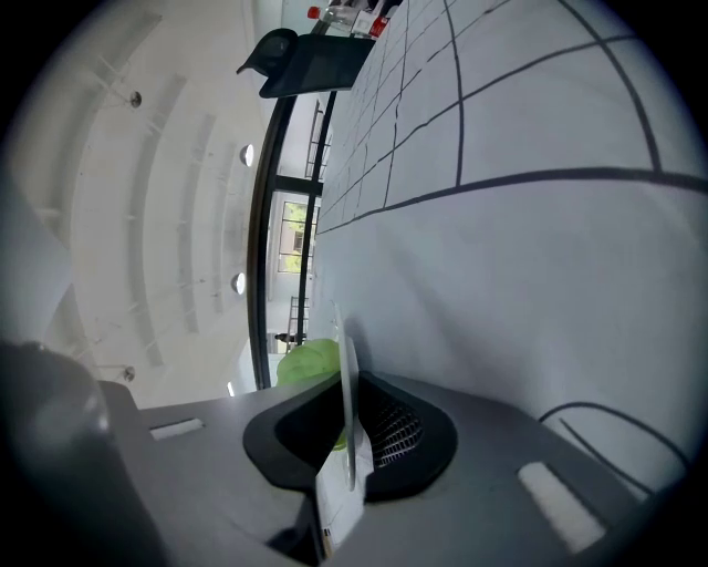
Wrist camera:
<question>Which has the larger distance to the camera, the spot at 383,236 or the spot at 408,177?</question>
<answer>The spot at 383,236</answer>
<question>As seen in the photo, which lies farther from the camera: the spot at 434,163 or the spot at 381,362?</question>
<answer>The spot at 381,362</answer>
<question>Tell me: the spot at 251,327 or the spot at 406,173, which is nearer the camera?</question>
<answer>The spot at 406,173</answer>
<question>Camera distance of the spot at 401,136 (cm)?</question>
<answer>10.1 cm</answer>
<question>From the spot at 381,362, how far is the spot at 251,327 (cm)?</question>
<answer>71.2 cm</answer>
